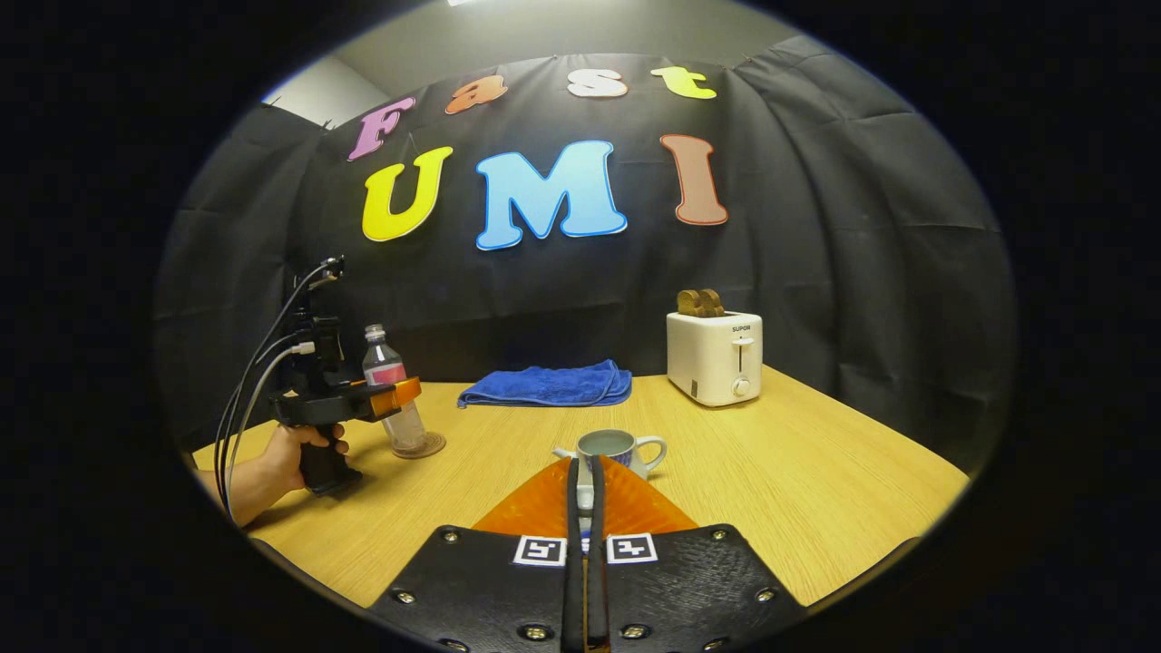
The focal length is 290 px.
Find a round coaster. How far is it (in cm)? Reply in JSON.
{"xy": [433, 441], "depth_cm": 38.2}
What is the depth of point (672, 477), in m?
0.274
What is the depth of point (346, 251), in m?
0.616
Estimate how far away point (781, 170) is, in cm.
53.2
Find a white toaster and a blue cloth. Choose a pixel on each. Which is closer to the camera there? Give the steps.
White toaster: pixel (711, 343), depth: about 42.7 cm
Blue cloth: pixel (599, 384), depth: about 57.7 cm
Compare the depths: 42.7 < 57.7
Closer to the camera: white toaster
